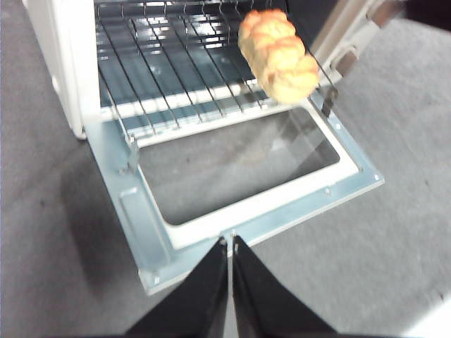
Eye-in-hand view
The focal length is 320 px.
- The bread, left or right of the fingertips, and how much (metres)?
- Close to 0.041 meters right.
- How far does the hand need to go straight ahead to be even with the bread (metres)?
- 0.220 meters ahead.
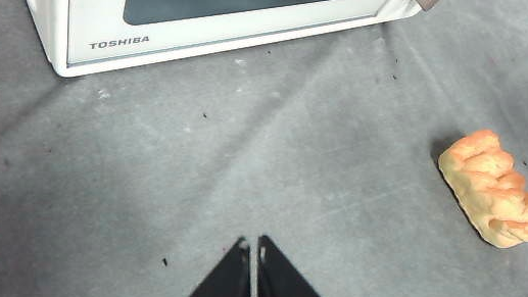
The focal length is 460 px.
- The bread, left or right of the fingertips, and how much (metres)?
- Close to 0.210 meters right.
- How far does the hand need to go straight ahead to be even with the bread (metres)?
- 0.230 meters ahead.
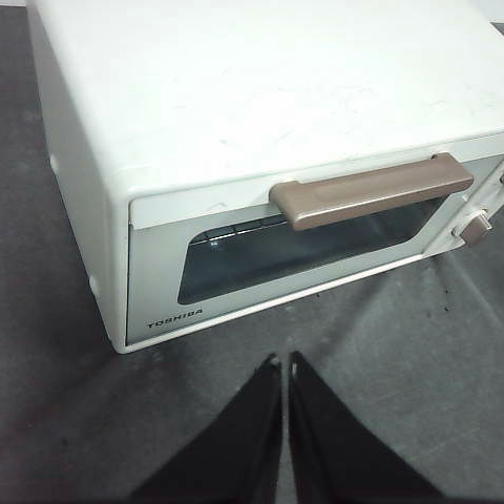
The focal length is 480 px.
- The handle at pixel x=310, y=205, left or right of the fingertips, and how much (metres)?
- Close to 0.013 meters right.
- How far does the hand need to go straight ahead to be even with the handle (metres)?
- 0.127 meters ahead.
